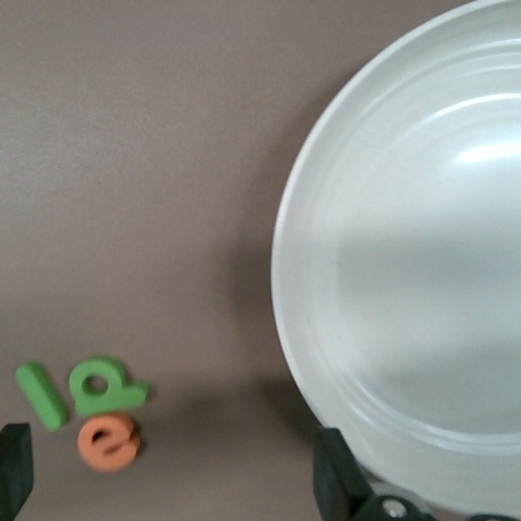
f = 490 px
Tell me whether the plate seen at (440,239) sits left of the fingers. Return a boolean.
false
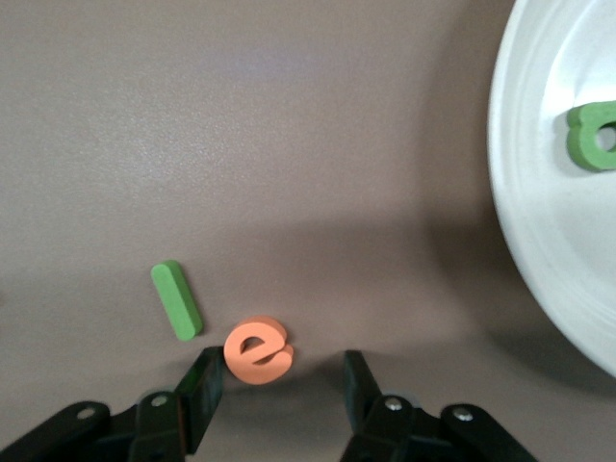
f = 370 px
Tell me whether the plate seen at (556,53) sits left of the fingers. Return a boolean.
false
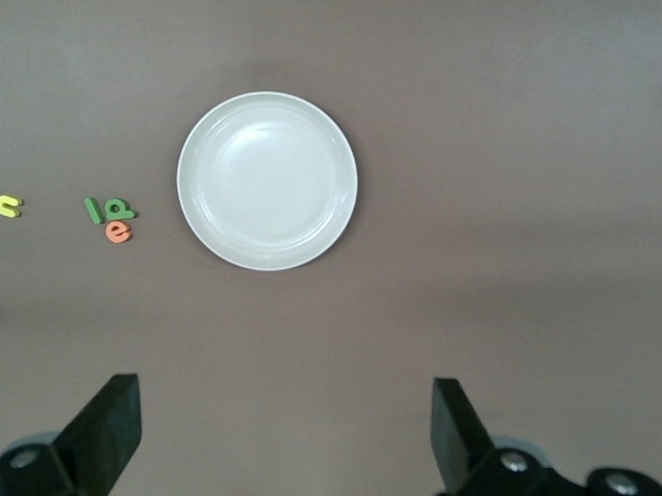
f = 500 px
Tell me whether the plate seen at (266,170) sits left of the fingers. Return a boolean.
true
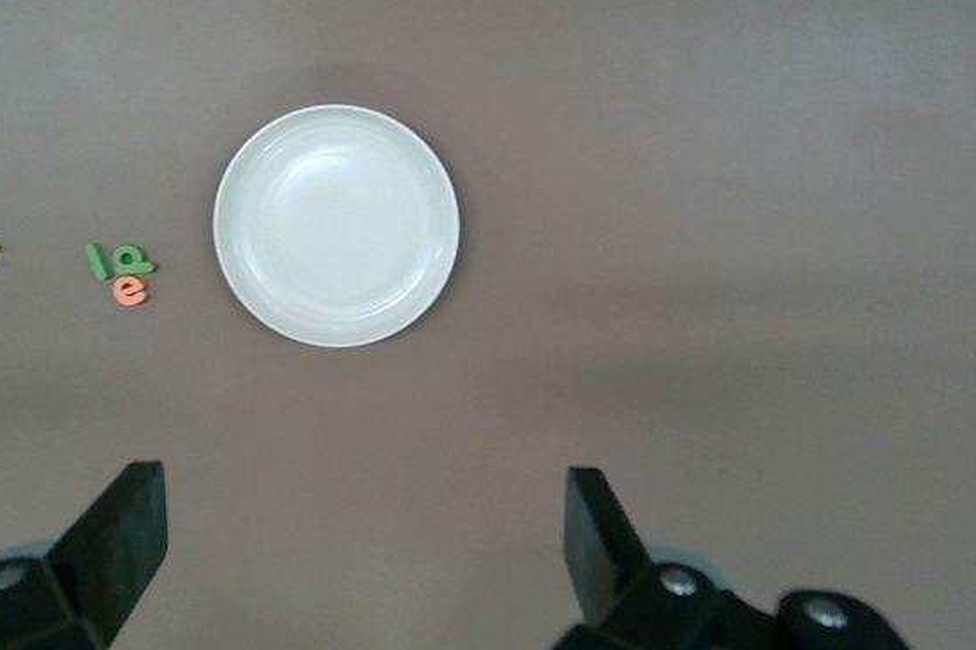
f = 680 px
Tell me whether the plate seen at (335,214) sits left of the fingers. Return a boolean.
true
